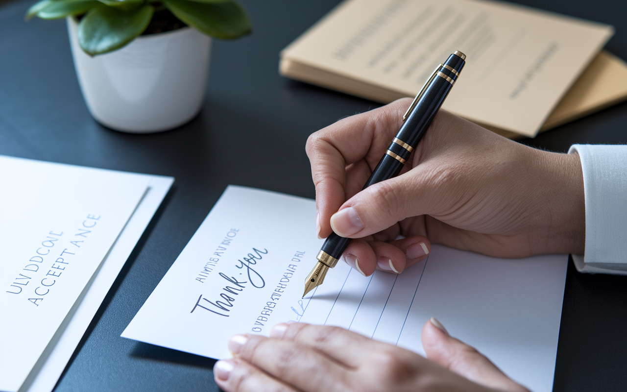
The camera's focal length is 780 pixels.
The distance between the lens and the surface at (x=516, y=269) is 37.4 centimeters.
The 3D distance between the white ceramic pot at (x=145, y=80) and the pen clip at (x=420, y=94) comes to 15.3 centimeters.
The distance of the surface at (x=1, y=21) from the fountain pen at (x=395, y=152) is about 33.9 centimeters.
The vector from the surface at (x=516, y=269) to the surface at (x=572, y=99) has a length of 15.3 centimeters.
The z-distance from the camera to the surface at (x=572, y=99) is 47.7 centimeters.
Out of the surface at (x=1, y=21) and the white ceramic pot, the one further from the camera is the surface at (x=1, y=21).
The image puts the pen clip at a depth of 37.7 centimeters.
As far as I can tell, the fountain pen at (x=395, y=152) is 37.1 centimeters from the camera.
